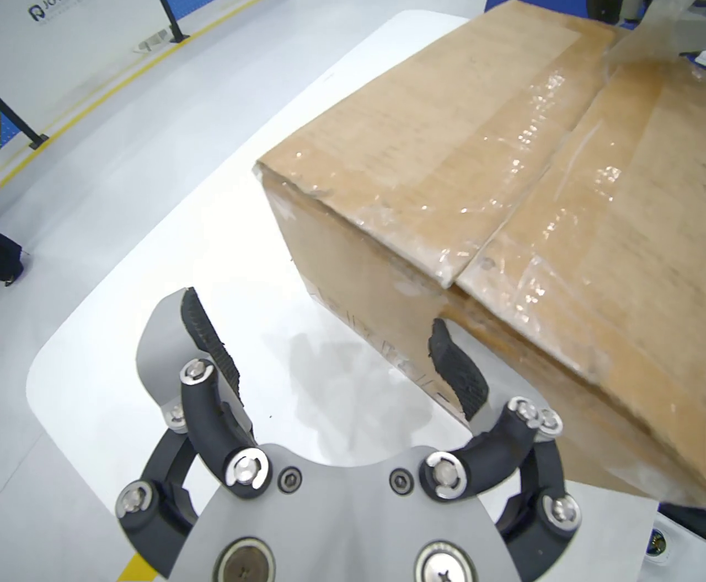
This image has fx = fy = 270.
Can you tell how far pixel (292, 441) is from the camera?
0.225 m

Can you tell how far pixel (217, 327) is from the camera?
0.274 m

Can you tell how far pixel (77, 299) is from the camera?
1.089 m

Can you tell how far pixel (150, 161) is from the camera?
1.440 m

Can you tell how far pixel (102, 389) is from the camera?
0.255 m

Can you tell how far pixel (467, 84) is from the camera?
0.153 m

